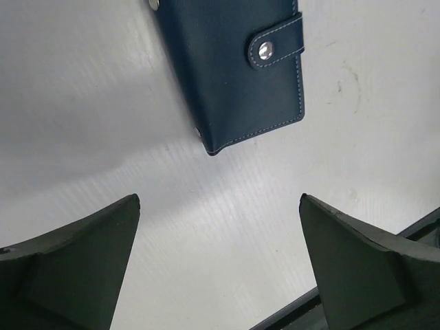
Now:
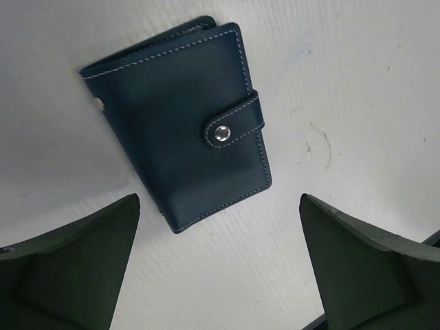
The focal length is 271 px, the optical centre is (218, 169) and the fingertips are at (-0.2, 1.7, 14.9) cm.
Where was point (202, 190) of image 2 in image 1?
[239, 111]
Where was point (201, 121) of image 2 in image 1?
[248, 34]
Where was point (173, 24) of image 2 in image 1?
out of view
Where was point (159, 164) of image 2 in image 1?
[202, 76]
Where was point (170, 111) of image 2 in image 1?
[219, 18]
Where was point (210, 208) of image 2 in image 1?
[244, 133]
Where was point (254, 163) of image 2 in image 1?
[290, 91]
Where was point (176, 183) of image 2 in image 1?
[216, 100]
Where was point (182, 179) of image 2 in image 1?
[222, 95]
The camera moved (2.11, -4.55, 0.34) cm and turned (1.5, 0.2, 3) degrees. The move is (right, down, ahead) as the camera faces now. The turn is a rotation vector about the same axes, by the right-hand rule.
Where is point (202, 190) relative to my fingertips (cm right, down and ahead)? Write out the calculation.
Match in image 1: (239, 111)
Lens distortion: small
Corrected for the turn = (239, 111) rotated by (-1.5, -0.2, -3) degrees = (235, 117)
Disparity in y = 117 - 190 = -73 px
Pixels from centre = 117 - 169 = -52 px
Depth = (focal length * move down - pixels from centre * move ahead) / disparity = (271 * (-4.55) - (-52) * 0.34) / (-73) = (-1233.05 - (-17.68)) / (-73) = -1215.37 / (-73) = 16.6 cm
Right of the camera = (x - centre x) * depth / focal length = (202 - 218) * 16.6 / 271 = -1.0 cm
Down from the camera = (y - centre y) * depth / focal length = (190 - 169) * 16.6 / 271 = 1.3 cm
From the fingertips = (right, down, depth) - fingertips = (-1.0, 1.3, 16.6) - (-0.2, 1.7, 14.9) = (-0.8, -0.4, 1.7) cm
If I closed now, would that point be between the fingertips? maybe
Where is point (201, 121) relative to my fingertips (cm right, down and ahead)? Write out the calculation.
Match in image 1: (248, 34)
Lens distortion: small
Corrected for the turn = (248, 34) rotated by (-1.5, -0.2, -3) degrees = (240, 41)
Disparity in y = 41 - 121 = -80 px
Pixels from centre = 41 - 169 = -128 px
Depth = (focal length * move down - pixels from centre * move ahead) / disparity = (271 * (-4.55) - (-128) * 0.34) / (-80) = (-1233.05 - (-43.52)) / (-80) = -1189.53 / (-80) = 14.9 cm
Right of the camera = (x - centre x) * depth / focal length = (201 - 218) * 14.9 / 271 = -0.9 cm
Down from the camera = (y - centre y) * depth / focal length = (121 - 169) * 14.9 / 271 = -2.6 cm
From the fingertips = (right, down, depth) - fingertips = (-0.9, -2.6, 14.9) - (-0.2, 1.7, 14.9) = (-0.7, -4.3, 0.0) cm
If I closed now, would that point be between the fingertips? no
